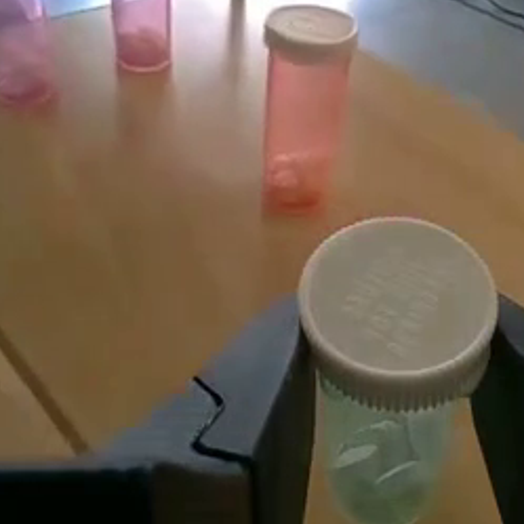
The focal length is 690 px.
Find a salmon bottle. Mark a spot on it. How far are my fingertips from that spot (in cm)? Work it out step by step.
Where the fingertips would meet: pixel (398, 317), depth ≈ 10.9 cm
Salmon bottle: pixel (304, 106), depth ≈ 19.9 cm
Ahead = object depth - fingertip depth = 19.9 - 10.9 = 9.0 cm
Right of the fingertips ≈ -1.9 cm
Down from the fingertips ≈ -4.6 cm
Straight-line distance = sqrt(ahead^2 + right^2 + down^2) = sqrt(9.0^2 + (-1.9)^2 + (-4.6)^2) = 10.3 cm
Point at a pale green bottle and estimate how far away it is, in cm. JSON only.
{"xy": [388, 371], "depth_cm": 8.2}
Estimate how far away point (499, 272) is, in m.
0.209
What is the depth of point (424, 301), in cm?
8.8
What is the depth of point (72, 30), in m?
0.294
